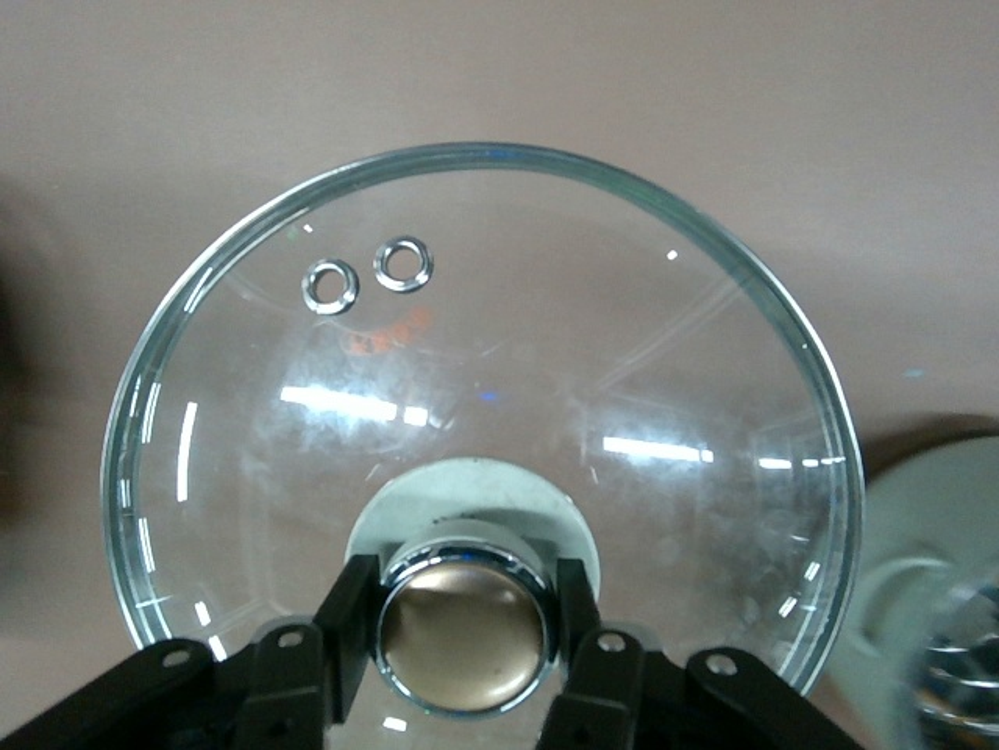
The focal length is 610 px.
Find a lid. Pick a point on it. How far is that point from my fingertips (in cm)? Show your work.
Where the fingertips would meet: at (466, 610), depth ≈ 16.4 cm
Lid: at (334, 383), depth ≈ 21.8 cm
Ahead = object depth - fingertip depth = 21.8 - 16.4 = 5.4 cm
Right of the fingertips ≈ -5.1 cm
Down from the fingertips ≈ -6.2 cm
Total distance = √(ahead² + right² + down²) = √(5.4² + (-5.1)² + (-6.2)²) = 9.7 cm
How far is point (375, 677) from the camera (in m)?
0.22
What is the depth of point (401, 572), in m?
0.13
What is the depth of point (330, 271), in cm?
20.0
